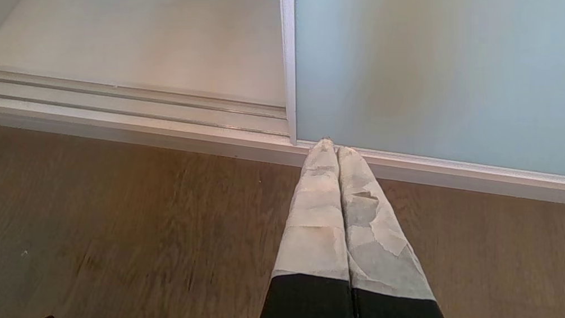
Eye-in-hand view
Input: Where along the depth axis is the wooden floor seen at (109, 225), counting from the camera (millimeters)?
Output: approx. 746 mm
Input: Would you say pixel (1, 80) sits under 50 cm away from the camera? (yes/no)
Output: no
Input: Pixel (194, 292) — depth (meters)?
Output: approx. 0.679 m
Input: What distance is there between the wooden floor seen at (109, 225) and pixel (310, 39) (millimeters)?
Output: approx. 551 mm
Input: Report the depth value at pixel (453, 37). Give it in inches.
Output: approx. 17.8 in
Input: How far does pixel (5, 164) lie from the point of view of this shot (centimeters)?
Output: approx. 81.9 cm
